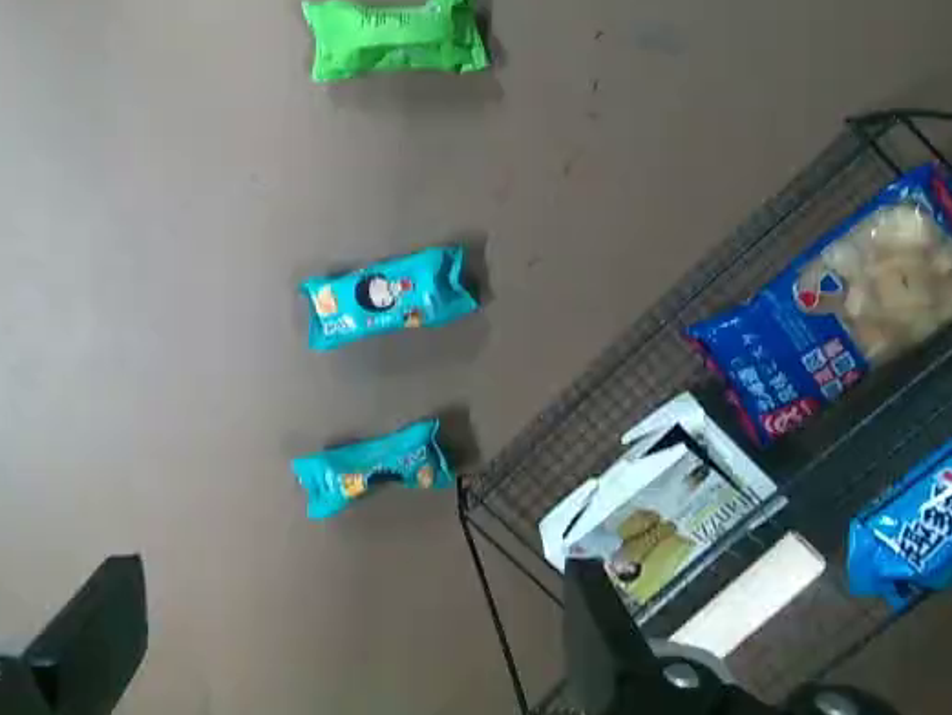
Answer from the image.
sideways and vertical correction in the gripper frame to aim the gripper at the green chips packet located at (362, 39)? left by 1.7 centimetres / up by 20.2 centimetres
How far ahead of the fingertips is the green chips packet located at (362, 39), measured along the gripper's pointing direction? 34.4 centimetres
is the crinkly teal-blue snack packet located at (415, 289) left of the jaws no
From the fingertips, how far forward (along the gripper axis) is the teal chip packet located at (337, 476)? 36.5 centimetres
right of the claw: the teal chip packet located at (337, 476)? no
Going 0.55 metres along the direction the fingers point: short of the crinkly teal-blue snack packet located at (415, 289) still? no
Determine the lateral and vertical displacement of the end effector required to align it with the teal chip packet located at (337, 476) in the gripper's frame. left by 3.9 centimetres / down by 10.9 centimetres
